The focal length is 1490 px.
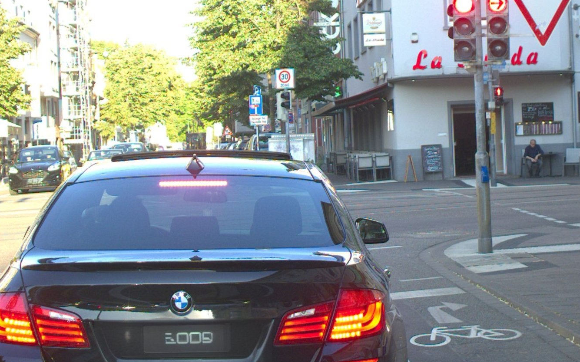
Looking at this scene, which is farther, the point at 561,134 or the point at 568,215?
the point at 561,134

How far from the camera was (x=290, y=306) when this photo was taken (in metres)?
5.60

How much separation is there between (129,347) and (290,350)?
2.03ft

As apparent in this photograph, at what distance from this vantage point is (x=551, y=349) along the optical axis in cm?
1034

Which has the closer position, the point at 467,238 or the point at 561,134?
the point at 467,238

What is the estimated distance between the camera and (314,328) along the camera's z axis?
5671 millimetres

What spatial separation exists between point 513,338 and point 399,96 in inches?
1525

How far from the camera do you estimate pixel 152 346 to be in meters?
5.59

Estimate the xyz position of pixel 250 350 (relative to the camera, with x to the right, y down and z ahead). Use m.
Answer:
(-0.15, 0.64, 5.63)

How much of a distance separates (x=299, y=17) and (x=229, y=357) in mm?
45374

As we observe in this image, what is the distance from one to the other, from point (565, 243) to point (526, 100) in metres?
28.3

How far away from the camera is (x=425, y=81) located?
46.8 meters

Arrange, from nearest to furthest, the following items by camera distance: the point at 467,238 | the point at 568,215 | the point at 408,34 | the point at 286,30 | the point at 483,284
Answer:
the point at 483,284, the point at 467,238, the point at 568,215, the point at 408,34, the point at 286,30

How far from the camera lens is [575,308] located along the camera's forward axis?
1203 centimetres

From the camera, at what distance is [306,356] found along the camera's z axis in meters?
5.58

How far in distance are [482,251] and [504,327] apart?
7.07 meters

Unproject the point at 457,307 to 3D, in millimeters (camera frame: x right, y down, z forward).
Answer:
(1442, 1083, 12807)

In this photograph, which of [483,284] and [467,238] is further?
[467,238]

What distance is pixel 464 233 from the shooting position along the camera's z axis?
21.8 meters

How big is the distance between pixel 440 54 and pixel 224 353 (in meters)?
41.2

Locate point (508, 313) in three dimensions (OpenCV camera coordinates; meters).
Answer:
(1.81, 1.09, 12.36)

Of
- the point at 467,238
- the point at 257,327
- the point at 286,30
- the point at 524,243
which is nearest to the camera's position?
the point at 257,327

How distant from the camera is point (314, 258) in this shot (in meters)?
5.73
